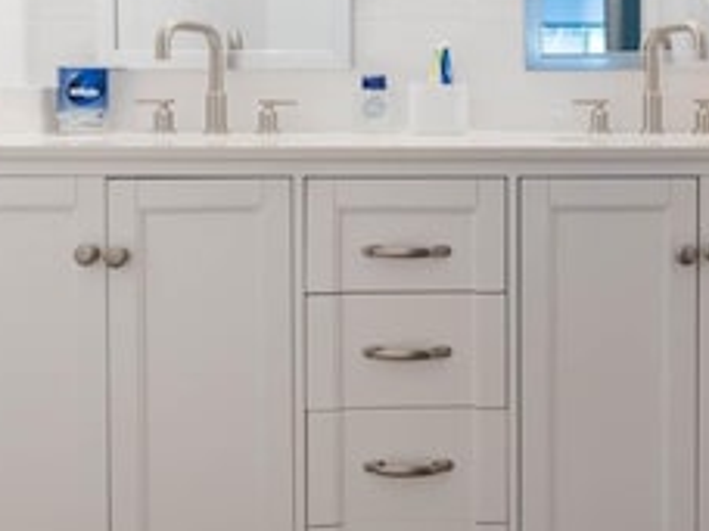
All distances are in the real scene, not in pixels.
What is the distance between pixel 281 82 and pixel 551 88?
593 millimetres

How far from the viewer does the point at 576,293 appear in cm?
144

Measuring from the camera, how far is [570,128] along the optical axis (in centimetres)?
197

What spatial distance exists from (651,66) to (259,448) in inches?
41.3

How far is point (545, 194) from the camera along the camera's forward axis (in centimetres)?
142

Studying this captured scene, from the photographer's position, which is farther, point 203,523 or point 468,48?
point 468,48

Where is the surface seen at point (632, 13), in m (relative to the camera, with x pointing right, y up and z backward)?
(0.60, 0.55, -1.89)

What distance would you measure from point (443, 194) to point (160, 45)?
2.88 ft

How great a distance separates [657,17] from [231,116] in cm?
96

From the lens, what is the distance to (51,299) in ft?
5.15

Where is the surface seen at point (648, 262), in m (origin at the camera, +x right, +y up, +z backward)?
(0.46, 0.00, -1.42)

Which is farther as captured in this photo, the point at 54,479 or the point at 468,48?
the point at 468,48

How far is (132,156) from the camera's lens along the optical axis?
1510 mm

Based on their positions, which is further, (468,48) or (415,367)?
(468,48)

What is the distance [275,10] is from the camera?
6.63 feet

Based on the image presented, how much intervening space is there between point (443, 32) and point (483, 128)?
0.23 metres

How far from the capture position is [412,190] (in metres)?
1.46

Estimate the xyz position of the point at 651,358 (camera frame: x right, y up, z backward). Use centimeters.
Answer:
(47, -15, -144)

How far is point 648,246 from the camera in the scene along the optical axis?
1.41 meters

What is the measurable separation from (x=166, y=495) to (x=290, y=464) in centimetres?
20

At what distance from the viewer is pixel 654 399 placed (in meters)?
1.45
